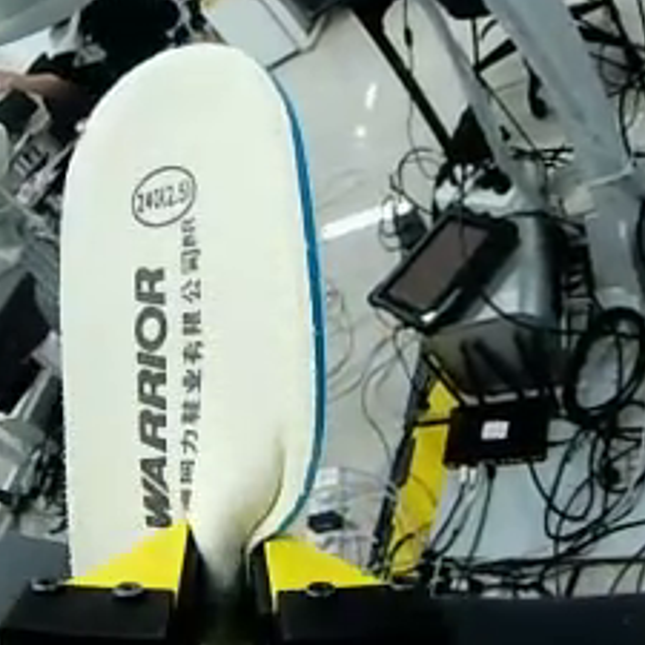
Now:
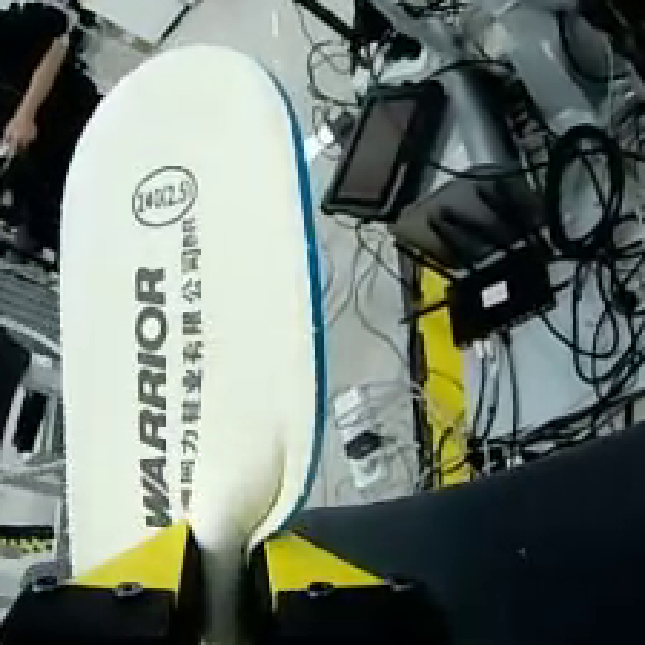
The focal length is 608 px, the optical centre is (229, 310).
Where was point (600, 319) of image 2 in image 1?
[580, 485]
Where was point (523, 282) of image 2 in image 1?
[523, 428]
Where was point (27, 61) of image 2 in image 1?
[139, 52]
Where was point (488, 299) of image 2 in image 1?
[487, 432]
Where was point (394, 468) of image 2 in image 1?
[346, 553]
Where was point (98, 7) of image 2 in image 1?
[215, 18]
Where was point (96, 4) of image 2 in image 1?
[214, 15]
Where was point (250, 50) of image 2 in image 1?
[344, 116]
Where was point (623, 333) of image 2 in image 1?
[596, 504]
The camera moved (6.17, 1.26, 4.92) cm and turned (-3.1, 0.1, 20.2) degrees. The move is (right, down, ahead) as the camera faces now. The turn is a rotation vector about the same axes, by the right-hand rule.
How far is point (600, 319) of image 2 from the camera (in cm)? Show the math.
In image 1: (580, 485)
Lens distortion: too large to triangulate
Depth ~ 82.2 cm
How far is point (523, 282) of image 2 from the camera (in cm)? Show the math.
In image 1: (523, 428)
Lens distortion: too large to triangulate
Depth ~ 94.8 cm
